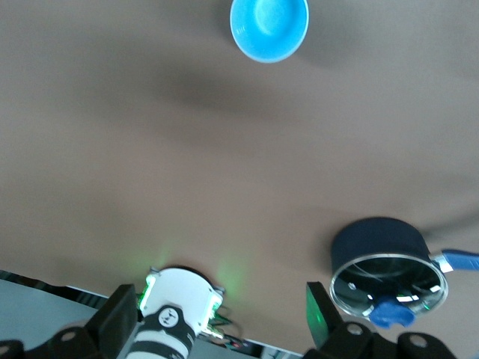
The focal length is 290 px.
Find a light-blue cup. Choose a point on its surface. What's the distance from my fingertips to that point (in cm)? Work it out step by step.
Where the fingertips would meet: at (222, 286), depth ≈ 16.4 cm
Light-blue cup: at (268, 28), depth ≈ 35.0 cm
Forward = object depth - fingertip depth = 35.0 - 16.4 = 18.6 cm
Right of the fingertips ≈ 4.4 cm
Down from the fingertips ≈ -24.5 cm
Total distance = sqrt(forward^2 + right^2 + down^2) = sqrt(18.6^2 + 4.4^2 + (-24.5)^2) = 31.1 cm
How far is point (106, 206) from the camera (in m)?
0.599
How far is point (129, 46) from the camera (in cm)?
39.9
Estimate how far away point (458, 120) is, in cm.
37.1
